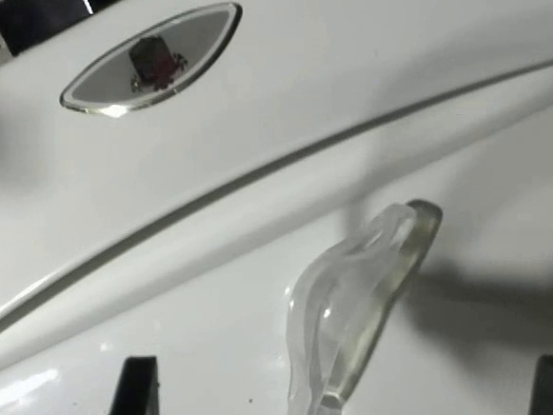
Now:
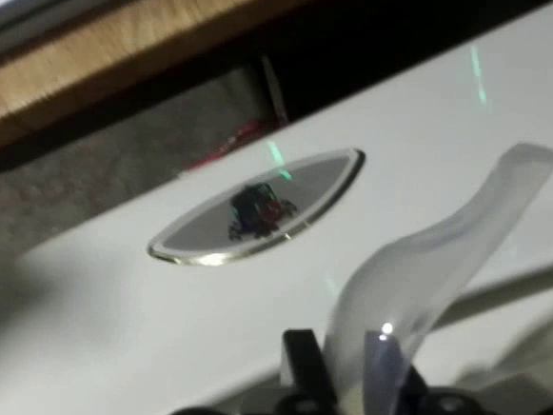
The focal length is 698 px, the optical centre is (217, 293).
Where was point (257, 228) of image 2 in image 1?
[155, 81]
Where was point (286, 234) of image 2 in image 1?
[176, 87]
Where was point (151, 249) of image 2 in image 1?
[62, 100]
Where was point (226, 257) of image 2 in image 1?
[129, 107]
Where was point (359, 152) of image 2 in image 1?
[237, 7]
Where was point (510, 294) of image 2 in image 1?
[354, 137]
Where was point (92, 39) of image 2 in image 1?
out of view
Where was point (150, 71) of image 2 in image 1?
out of view
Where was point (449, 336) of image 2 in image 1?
[309, 171]
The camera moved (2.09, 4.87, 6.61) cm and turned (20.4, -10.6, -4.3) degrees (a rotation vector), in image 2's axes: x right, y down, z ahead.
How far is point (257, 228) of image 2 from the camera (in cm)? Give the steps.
Same point in image 1: (155, 81)
Lens distortion: small
With the camera's turn undone = (155, 81) rotated by (-20.4, 10.6, 4.3) degrees = (292, 337)
Disparity in y = 337 − 228 = 109 px
Pixels from centre = 337 − 293 = 44 px
Depth = (focal length × move down − pixels from centre × move ahead) / disparity = (698 × 4.87 − 44 × 6.61) / 109 = (3399.26 − 290.84) / 109 = 3108.42 / 109 = 28.5 cm
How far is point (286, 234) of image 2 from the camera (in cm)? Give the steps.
Same point in image 1: (176, 87)
Lens distortion: small
With the camera's turn undone = (176, 87) rotated by (-20.4, 10.6, 4.3) degrees = (312, 344)
Disparity in y = 344 − 234 = 110 px
Pixels from centre = 344 − 293 = 51 px
Depth = (focal length × move down − pixels from centre × move ahead) / disparity = (698 × 4.87 − 51 × 6.61) / 110 = (3399.26 − 337.11) / 110 = 3062.15 / 110 = 27.8 cm
